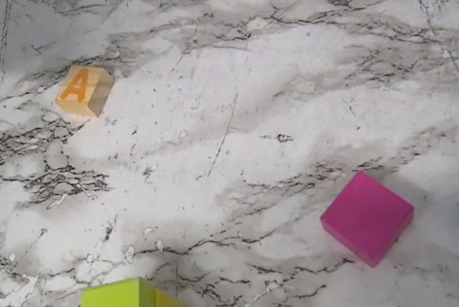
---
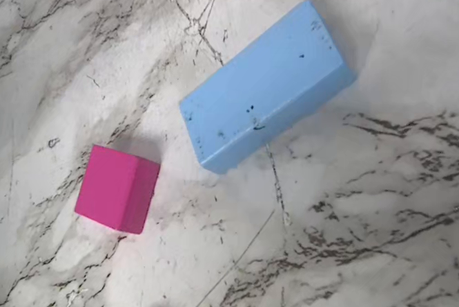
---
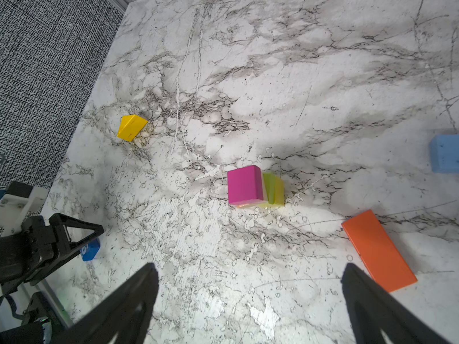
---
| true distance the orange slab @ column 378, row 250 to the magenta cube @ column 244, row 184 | 5.1 inches |
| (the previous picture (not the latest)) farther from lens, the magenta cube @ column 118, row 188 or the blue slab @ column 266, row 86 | The magenta cube |
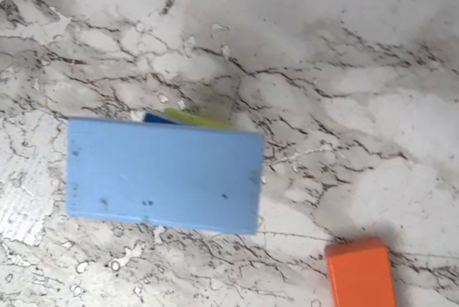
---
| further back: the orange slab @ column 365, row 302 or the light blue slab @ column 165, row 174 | The orange slab |
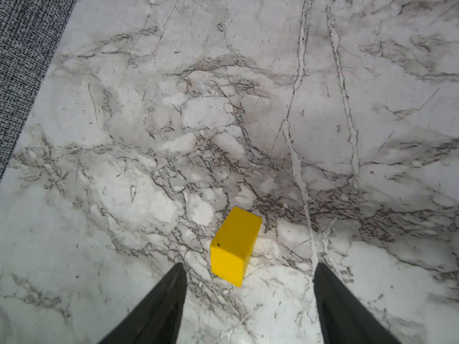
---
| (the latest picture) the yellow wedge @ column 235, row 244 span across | 1.3 inches |
